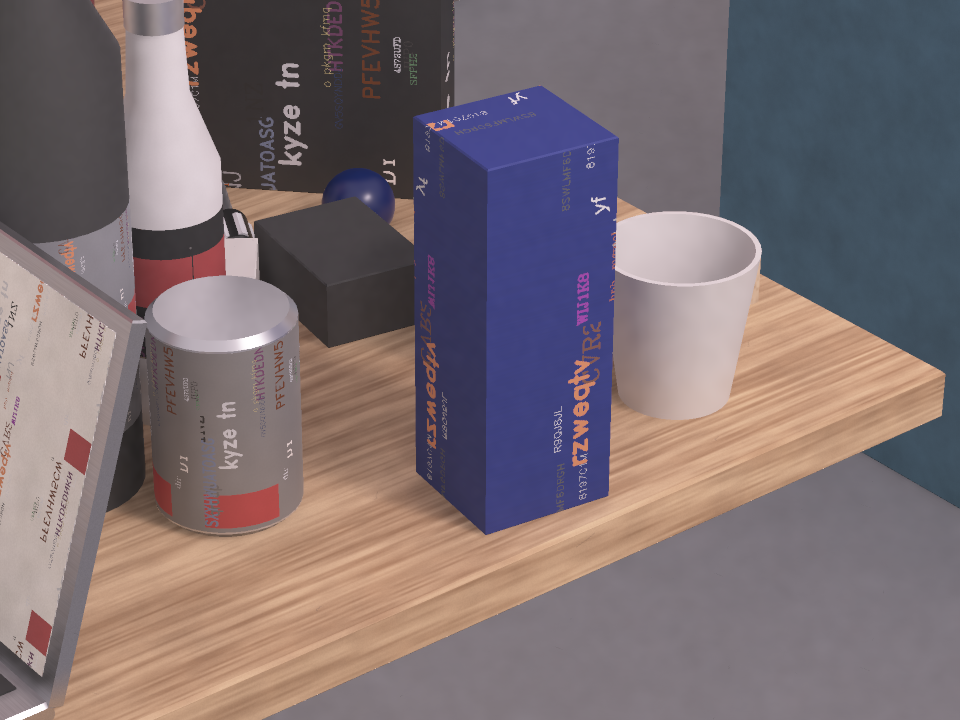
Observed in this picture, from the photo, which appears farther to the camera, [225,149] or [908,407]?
[225,149]

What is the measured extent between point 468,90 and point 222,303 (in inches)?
100.18

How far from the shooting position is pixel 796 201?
10.250 feet

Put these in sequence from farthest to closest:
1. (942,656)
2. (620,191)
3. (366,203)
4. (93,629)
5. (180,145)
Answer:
(620,191) → (942,656) → (366,203) → (180,145) → (93,629)

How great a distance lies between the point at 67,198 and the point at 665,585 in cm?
162.0

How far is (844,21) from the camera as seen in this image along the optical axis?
2982mm

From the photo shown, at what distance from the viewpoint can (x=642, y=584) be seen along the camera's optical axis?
2.951 meters

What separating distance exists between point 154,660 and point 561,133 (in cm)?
31.0

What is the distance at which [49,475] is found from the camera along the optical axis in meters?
1.326

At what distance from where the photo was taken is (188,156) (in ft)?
4.921

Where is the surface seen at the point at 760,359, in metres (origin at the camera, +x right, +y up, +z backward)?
(0.152, 0.000, -1.630)

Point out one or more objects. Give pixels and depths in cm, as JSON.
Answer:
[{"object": "box", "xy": [514, 305], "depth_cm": 142.1}]

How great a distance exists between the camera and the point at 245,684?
1.374 metres

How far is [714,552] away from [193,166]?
1.573 m

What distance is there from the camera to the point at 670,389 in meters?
1.562

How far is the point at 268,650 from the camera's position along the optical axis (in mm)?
1390

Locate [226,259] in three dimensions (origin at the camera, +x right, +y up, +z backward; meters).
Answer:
(-0.140, 0.055, -1.658)

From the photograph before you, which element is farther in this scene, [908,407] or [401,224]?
[401,224]
